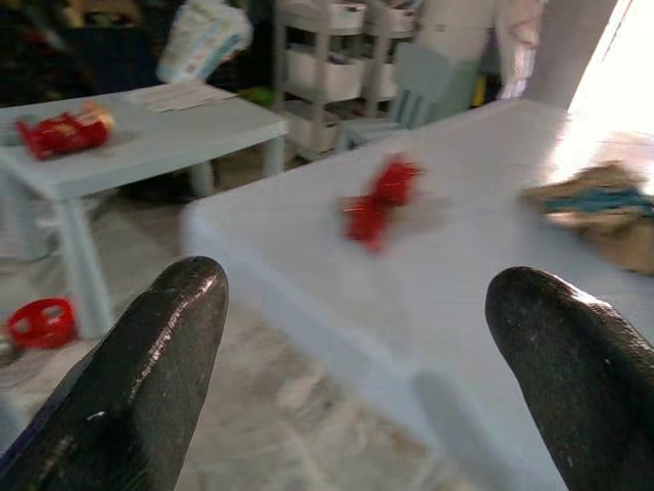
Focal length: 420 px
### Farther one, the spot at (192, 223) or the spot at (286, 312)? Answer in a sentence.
As for the spot at (192, 223) and the spot at (286, 312), the farther away is the spot at (192, 223).

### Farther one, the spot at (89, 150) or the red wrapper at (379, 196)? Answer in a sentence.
As for the spot at (89, 150) and the red wrapper at (379, 196), the farther away is the spot at (89, 150).

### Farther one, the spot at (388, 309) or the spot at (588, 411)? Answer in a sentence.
As for the spot at (388, 309) and the spot at (588, 411), the farther away is the spot at (388, 309).

